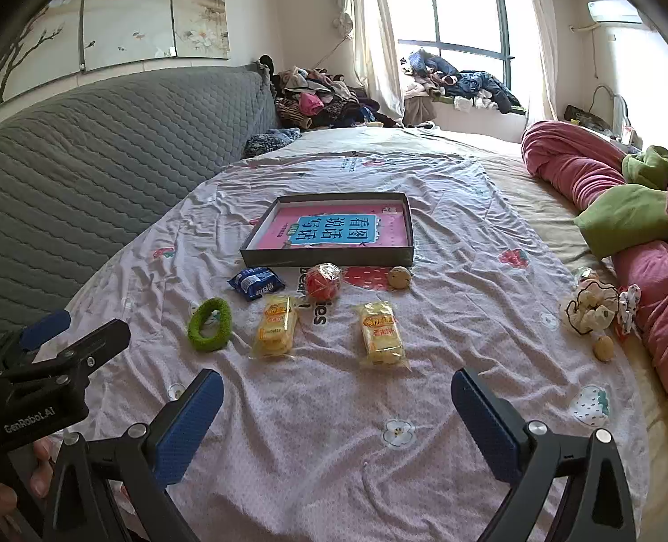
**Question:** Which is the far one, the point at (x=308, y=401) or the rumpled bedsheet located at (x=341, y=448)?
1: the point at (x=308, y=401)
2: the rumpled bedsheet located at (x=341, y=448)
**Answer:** 1

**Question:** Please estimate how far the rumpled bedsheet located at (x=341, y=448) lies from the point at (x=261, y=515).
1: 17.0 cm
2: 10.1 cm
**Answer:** 2

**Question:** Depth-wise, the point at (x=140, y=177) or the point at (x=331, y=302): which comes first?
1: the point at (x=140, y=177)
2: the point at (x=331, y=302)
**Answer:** 2

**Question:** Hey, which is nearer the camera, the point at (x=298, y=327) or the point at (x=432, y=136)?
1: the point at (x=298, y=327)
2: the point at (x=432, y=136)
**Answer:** 1

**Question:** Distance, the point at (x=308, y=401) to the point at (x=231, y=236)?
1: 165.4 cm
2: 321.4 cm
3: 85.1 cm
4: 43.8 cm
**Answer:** 4

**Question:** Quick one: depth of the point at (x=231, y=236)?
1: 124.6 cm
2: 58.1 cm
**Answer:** 2

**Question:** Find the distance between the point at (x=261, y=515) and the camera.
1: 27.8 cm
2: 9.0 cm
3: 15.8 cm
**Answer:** 3

